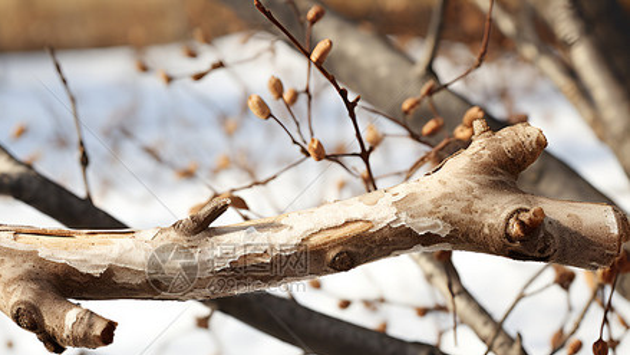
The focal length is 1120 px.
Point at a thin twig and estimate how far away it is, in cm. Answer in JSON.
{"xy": [76, 122], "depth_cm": 80.6}
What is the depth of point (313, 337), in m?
0.801
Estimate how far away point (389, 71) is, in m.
0.999
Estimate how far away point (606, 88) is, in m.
1.030
